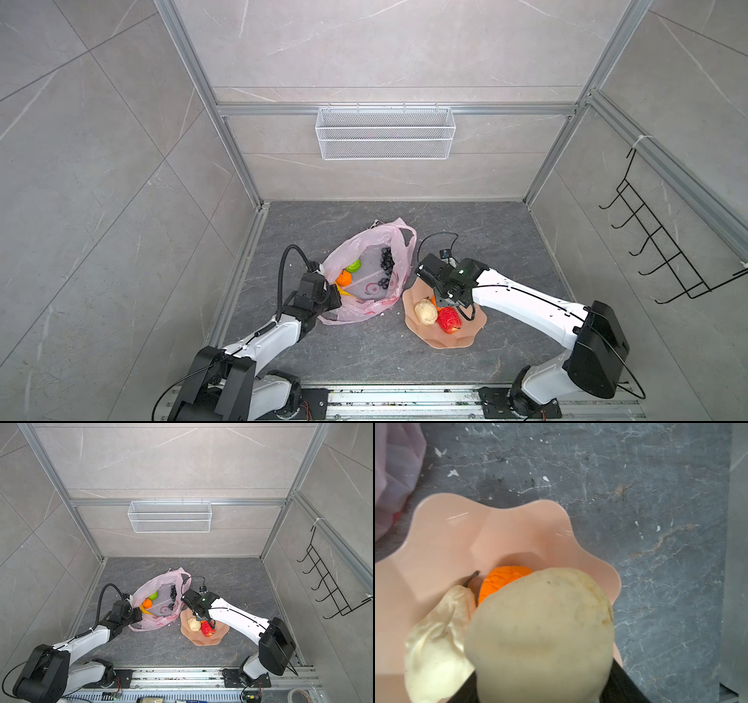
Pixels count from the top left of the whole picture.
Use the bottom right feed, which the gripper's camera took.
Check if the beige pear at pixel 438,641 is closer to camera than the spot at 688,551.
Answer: yes
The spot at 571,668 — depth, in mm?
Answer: approximately 61 mm
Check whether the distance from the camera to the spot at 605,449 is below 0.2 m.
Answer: no
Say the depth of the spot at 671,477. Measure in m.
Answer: approximately 0.294 m
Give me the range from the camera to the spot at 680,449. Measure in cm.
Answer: approximately 30.0 cm
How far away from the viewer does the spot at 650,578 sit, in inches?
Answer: approximately 11.1 in
